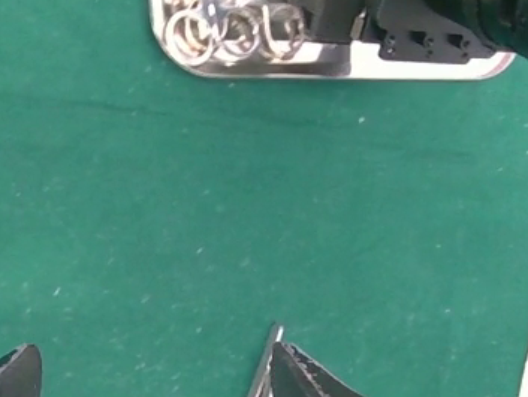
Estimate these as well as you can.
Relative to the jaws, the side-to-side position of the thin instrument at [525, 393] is 10 inches to the right.
